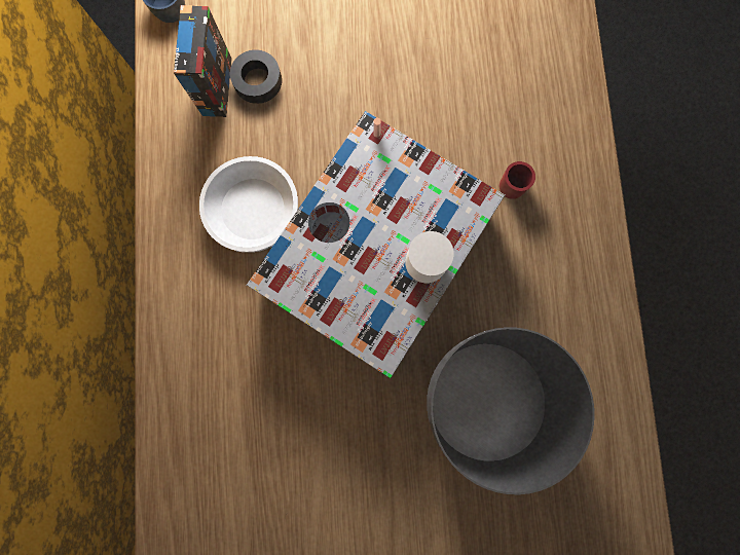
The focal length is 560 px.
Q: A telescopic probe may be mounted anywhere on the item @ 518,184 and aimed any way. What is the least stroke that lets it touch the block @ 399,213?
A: 25 millimeters.
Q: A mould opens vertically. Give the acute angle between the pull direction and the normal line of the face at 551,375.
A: 83°.
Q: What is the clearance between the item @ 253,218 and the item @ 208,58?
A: 64 millimeters.
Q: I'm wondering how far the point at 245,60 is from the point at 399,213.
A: 271 millimeters.
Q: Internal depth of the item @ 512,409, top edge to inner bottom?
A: 108 millimeters.
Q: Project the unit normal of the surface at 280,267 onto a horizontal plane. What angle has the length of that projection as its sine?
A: 0°.
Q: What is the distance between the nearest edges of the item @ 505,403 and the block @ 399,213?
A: 32 millimeters.
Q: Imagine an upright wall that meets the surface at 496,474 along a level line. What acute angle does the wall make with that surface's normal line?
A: 84°.
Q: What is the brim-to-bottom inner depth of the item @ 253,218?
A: 22 millimeters.
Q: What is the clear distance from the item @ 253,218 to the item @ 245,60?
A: 76 millimeters.
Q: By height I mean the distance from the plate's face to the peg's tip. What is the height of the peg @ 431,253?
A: 46 millimeters.
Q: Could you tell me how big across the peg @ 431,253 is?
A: 42 millimeters.
